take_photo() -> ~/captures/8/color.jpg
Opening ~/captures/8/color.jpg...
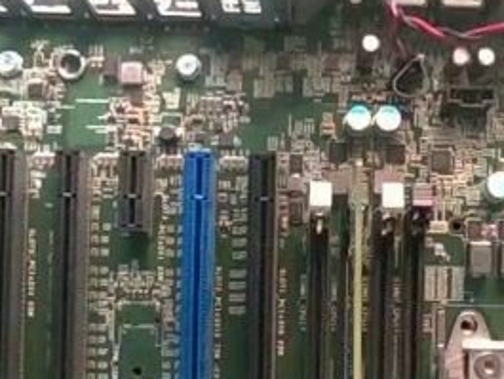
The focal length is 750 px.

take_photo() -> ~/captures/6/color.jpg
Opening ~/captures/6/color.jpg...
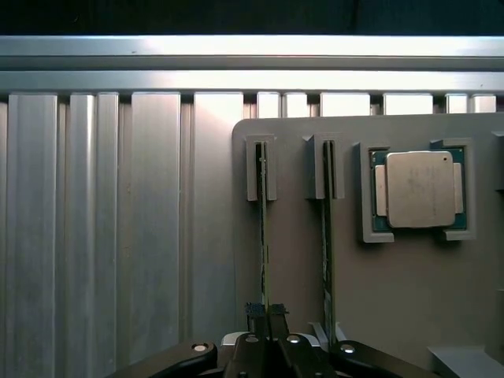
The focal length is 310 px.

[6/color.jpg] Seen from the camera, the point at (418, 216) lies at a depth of 17.1 centimeters.
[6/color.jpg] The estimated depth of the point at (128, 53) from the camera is 19.6 centimeters.
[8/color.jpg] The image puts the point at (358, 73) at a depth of 25.3 centimeters.
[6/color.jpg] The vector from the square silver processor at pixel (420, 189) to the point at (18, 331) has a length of 25.8 centimeters.
